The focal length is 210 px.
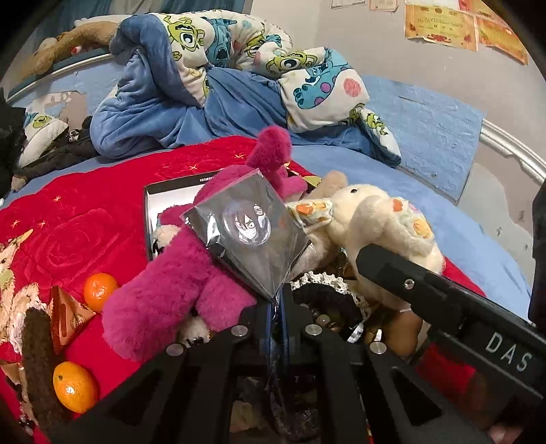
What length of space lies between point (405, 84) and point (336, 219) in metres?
0.951

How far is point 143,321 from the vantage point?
0.264ft

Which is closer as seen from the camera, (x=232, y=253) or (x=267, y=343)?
(x=267, y=343)

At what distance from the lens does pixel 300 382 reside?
0.259 feet

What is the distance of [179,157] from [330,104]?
0.540 metres

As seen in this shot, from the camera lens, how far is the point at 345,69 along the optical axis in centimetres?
58.3

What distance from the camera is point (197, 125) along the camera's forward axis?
55.4 cm

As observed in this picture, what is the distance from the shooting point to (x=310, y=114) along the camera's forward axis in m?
0.648

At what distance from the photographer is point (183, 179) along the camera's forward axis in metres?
0.267

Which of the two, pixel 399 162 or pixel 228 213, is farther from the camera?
pixel 399 162

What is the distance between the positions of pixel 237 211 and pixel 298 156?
0.482 metres

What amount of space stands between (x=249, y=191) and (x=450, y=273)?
0.262 meters

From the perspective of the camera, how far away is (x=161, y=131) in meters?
0.515

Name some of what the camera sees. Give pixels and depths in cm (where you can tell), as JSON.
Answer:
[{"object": "red blanket", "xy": [85, 219]}, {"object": "triangular carton", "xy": [65, 314]}, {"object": "magenta plush bear", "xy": [177, 290], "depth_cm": 9.6}, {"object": "clear plastic sleeve", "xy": [246, 236]}]

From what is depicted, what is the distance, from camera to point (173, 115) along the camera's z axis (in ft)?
1.735

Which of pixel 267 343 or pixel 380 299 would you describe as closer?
pixel 267 343

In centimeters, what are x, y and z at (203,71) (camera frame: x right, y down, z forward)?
(-25.1, -58.5, 54.8)

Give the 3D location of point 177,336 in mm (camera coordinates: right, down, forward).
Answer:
(-54, 58, 100)
